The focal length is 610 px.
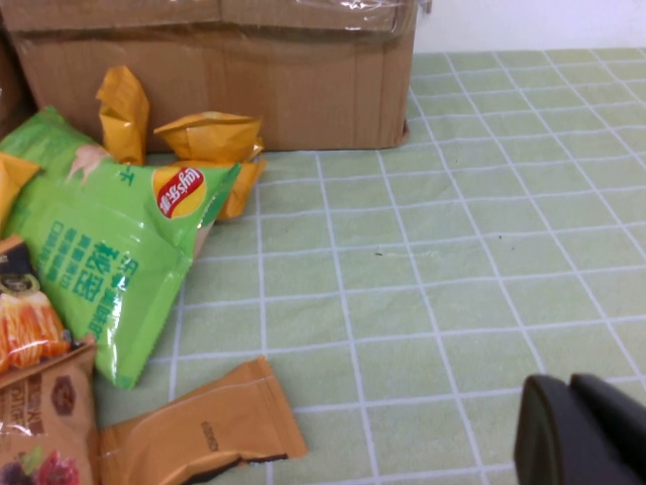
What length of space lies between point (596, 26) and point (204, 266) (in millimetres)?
476

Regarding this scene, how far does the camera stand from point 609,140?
19.18 inches

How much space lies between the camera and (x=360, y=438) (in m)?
0.287

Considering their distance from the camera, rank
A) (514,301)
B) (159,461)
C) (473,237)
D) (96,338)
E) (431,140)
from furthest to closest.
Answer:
(431,140) > (473,237) > (514,301) > (96,338) > (159,461)

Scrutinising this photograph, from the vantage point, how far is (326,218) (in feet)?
1.352

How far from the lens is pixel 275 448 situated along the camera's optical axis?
26.6 centimetres

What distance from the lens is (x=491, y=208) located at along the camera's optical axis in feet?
1.376

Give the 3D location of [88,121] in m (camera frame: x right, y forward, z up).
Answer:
(-0.163, 0.431, 0.094)

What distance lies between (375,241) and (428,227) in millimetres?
38

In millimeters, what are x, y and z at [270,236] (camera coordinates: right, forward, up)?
(-33, 398, 13)

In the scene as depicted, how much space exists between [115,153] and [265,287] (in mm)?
137

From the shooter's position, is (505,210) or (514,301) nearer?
(514,301)

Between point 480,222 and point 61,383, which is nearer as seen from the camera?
point 61,383

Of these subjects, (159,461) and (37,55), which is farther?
(37,55)

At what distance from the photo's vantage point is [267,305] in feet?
1.152

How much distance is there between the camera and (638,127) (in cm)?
50.3

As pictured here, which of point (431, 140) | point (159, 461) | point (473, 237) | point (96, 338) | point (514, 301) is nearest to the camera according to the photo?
point (159, 461)

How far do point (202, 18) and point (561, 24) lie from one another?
0.390 meters

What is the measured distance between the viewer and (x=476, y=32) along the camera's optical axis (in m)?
0.604

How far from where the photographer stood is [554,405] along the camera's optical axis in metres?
0.101

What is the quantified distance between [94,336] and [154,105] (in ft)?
0.637

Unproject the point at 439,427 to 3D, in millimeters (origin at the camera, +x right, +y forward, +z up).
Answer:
(56, 291, -81)

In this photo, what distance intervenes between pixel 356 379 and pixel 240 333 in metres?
0.069
